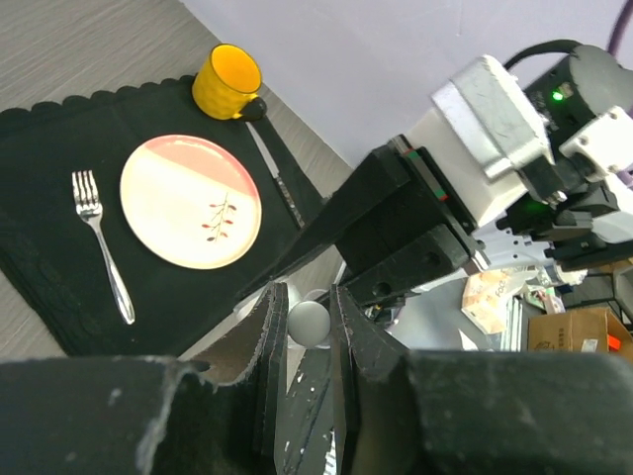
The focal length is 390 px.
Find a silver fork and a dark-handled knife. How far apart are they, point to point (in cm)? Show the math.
Silver fork: pixel (84, 187), depth ≈ 48.2 cm
Dark-handled knife: pixel (255, 136), depth ≈ 68.6 cm
Offset across the image ≈ 21.7 cm
Depth offset = 68.6 - 48.2 = 20.4 cm
Total distance = √(offset across the image² + depth offset²) = √(21.7² + 20.4²) = 29.8 cm
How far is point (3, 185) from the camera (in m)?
0.433
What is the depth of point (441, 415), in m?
0.031
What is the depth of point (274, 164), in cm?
69.0
